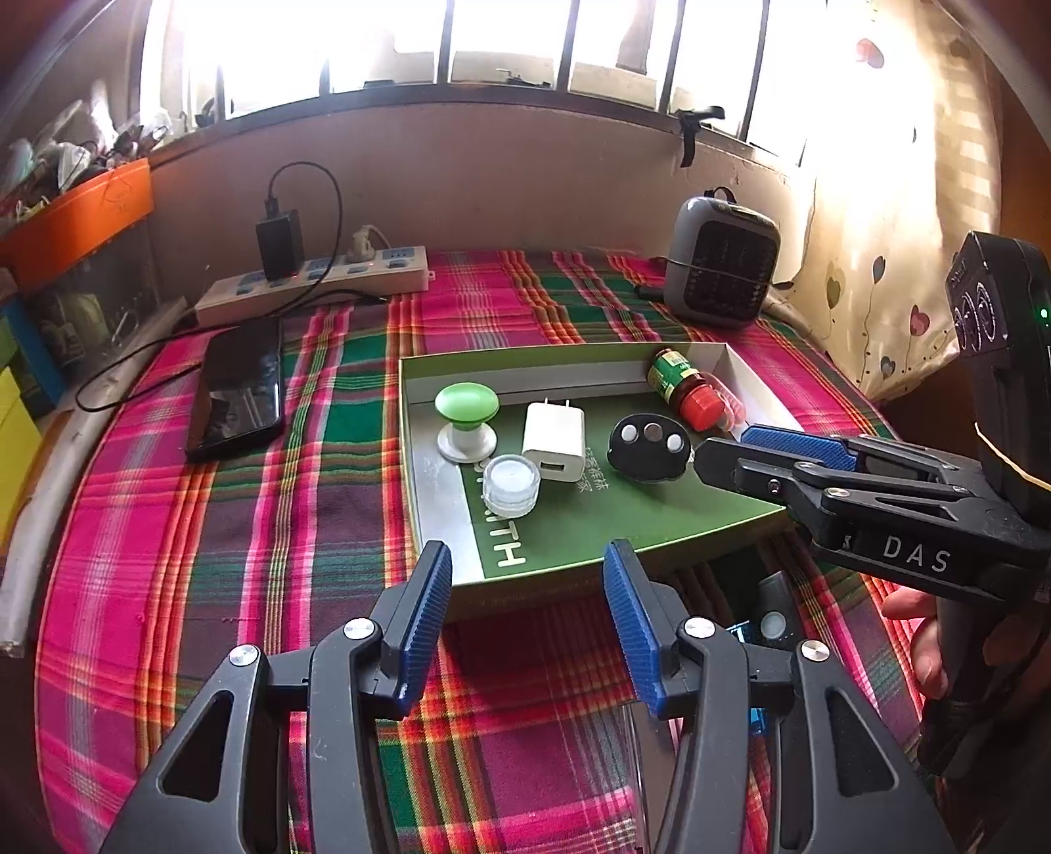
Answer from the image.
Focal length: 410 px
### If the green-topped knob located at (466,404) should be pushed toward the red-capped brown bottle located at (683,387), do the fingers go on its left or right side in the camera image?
left

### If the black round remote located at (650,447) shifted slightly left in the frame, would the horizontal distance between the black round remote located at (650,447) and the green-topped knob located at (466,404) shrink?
yes

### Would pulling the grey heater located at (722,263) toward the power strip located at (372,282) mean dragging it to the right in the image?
no

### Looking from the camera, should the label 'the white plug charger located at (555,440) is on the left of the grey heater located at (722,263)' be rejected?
no

